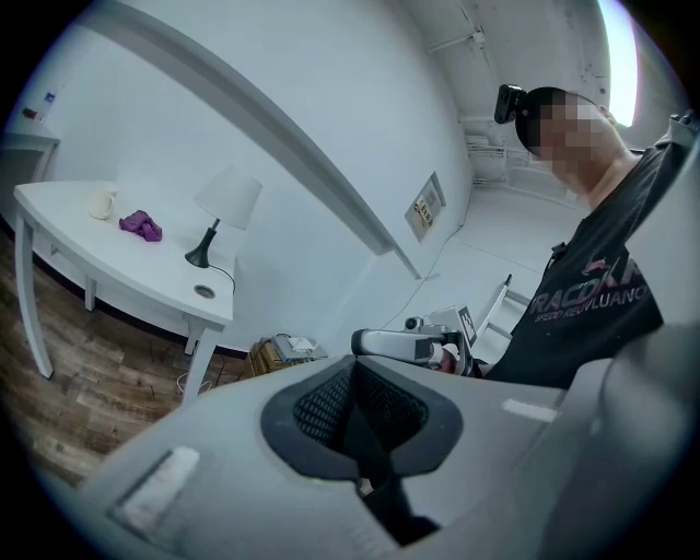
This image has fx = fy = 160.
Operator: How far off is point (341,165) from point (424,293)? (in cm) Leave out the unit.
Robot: 149.9
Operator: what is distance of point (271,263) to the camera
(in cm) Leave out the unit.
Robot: 93.8
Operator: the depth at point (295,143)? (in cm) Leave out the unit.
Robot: 73.2
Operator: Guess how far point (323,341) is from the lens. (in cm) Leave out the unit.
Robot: 143.6
